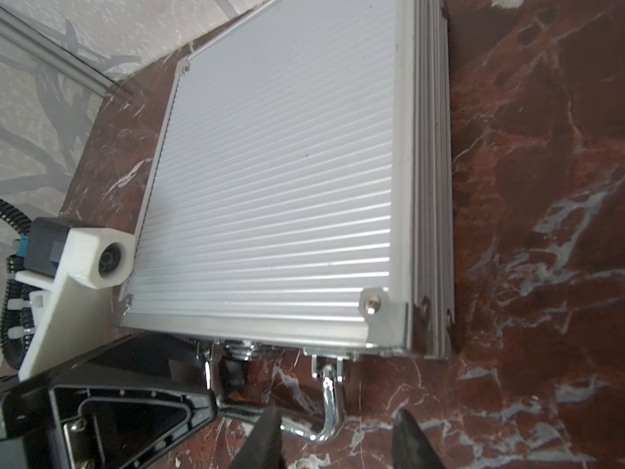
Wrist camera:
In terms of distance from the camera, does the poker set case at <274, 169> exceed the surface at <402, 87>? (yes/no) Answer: yes
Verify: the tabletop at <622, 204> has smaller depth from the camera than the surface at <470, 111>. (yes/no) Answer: yes
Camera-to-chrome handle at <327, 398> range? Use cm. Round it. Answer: about 16 cm
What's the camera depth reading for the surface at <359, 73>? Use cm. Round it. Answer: about 17 cm
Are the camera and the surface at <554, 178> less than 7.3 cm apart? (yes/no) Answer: no
